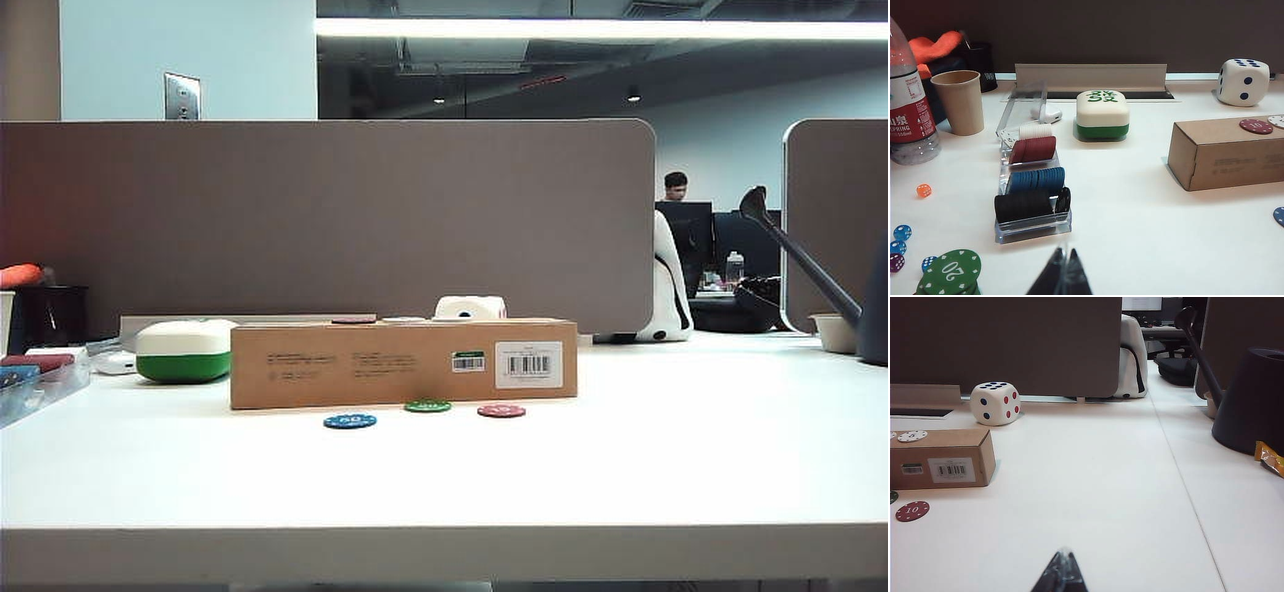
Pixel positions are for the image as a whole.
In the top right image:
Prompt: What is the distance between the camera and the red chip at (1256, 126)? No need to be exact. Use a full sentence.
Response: In this image, the depth of the red chip at (1256, 126) is roughly 35cm.

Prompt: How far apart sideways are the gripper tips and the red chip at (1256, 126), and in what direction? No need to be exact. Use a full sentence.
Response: Lining my fingers up with the red chip at (1256, 126) takes a sideways move of 21cm right.

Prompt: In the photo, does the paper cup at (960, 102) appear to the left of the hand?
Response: Yes.

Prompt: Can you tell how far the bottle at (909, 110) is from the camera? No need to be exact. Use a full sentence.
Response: The range from the camera to the bottle at (909, 110) is 37cm.

